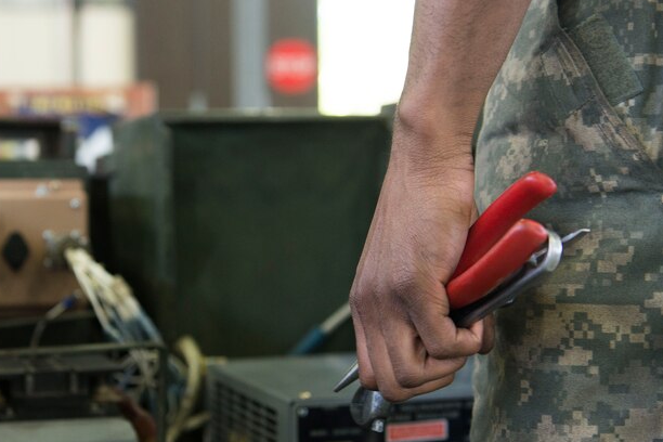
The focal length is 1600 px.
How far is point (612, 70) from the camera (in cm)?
121.1
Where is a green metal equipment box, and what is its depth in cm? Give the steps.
Location: (244, 221)
Opposite edges: (112, 251), (378, 191)
Apparent span = √((378 - 112)² + (251 - 191)²) = 273 px
Actual span ≈ 34.7 cm
Depth = focal length · actual span / apparent span = 1600 · 34.7 / 273 = 203.4 cm
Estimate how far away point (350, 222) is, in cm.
204.1
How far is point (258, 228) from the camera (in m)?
2.03
